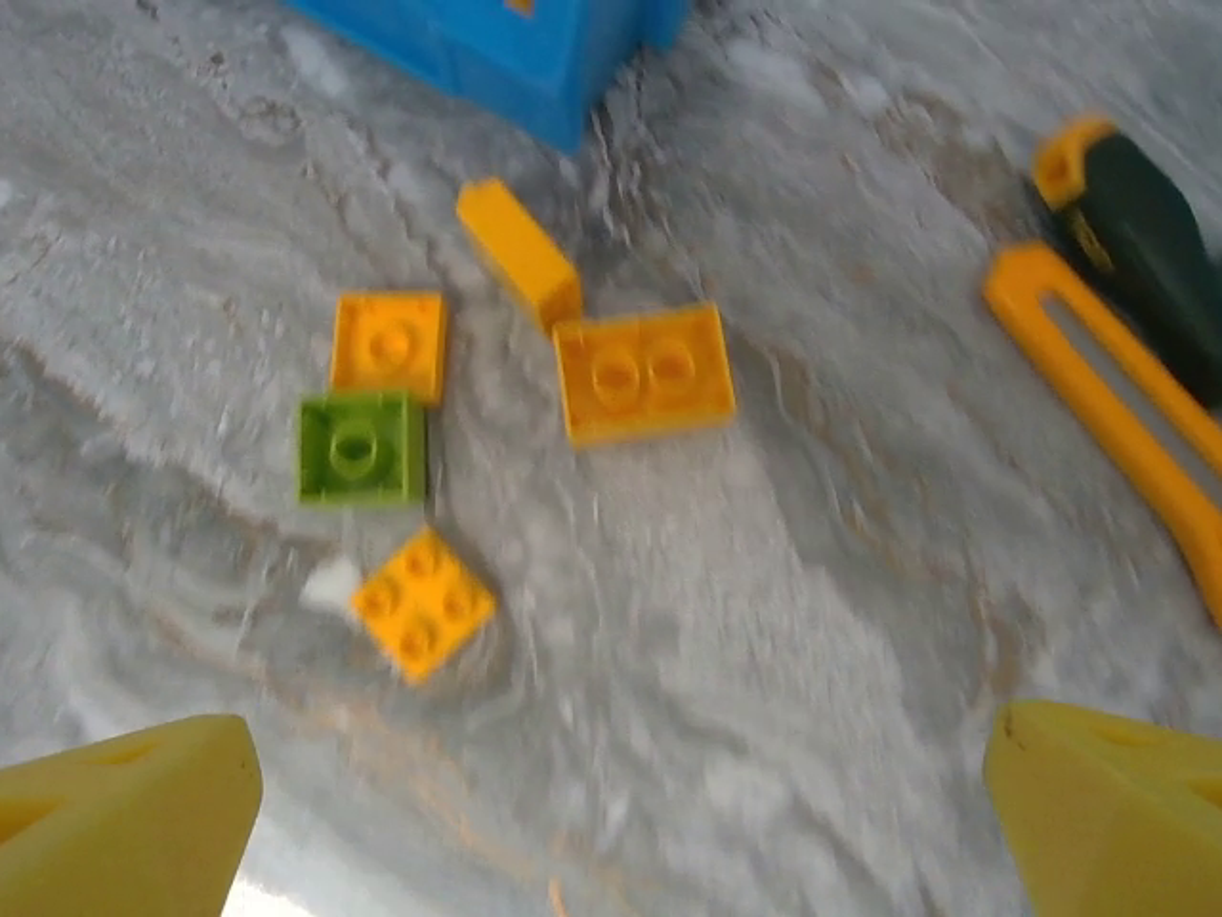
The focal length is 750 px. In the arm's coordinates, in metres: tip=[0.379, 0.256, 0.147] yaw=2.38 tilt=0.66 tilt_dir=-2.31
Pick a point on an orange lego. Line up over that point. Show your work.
Orange lego: pixel (638, 377)
Going straight down, the gripper lands at: (629, 673)
Offset right in the image ≈ 0.006 m
Offset up in the image ≈ 0.083 m
Image right, in the arm's axes = (cos(yaw), sin(yaw)) = (cos(2.38), sin(2.38)) = (-0.724, 0.690)
Image up, in the arm's axes = (-sin(yaw), cos(yaw)) = (-0.690, -0.724)
Move = offset right · image right + offset up · image up = 0.006 · (-0.724, 0.690) + 0.083 · (-0.690, -0.724) = (-0.062, -0.056) m
Goal = tip + move = (0.379, 0.256) + (-0.062, -0.056) = (0.317, 0.200) m
Length of the move = √((-0.062)² + (-0.056)²) = 0.084 m
Lined up to begin with (within 0.02 m)? 0.084 ≥ 0.02, so no
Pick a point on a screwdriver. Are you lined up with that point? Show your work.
Screwdriver: pixel (1127, 224)
Going straight down, the gripper lands at: (629, 673)
Offset right in the image ≈ 0.147 m
Offset up in the image ≈ 0.124 m
Image right, in the arm's axes = (cos(yaw), sin(yaw)) = (cos(2.38), sin(2.38)) = (-0.724, 0.690)
Image up, in the arm's axes = (-sin(yaw), cos(yaw)) = (-0.690, -0.724)
Move = offset right · image right + offset up · image up = 0.147 · (-0.724, 0.690) + 0.124 · (-0.690, -0.724) = (-0.192, 0.012) m
Goal = tip + move = (0.379, 0.256) + (-0.192, 0.012) = (0.187, 0.268) m
Length of the move = √((-0.192)² + 0.012²) = 0.192 m
Lined up (within 0.02 m)? 0.192 ≥ 0.02, so no
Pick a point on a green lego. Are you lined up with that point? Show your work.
Green lego: pixel (363, 453)
Going straight down, the gripper lands at: (629, 673)
Offset right in the image ≈ -0.075 m
Offset up in the image ≈ 0.064 m
Image right, in the arm's axes = (cos(yaw), sin(yaw)) = (cos(2.38), sin(2.38)) = (-0.724, 0.690)
Image up, in the arm's axes = (-sin(yaw), cos(yaw)) = (-0.690, -0.724)
Move = offset right · image right + offset up · image up = -0.075 · (-0.724, 0.690) + 0.064 · (-0.690, -0.724) = (0.010, -0.098) m
Goal = tip + move = (0.379, 0.256) + (0.010, -0.098) = (0.389, 0.158) m
Length of the move = √(0.010² + (-0.098)²) = 0.099 m
Lined up (within 0.02 m)? 0.099 ≥ 0.02, so no
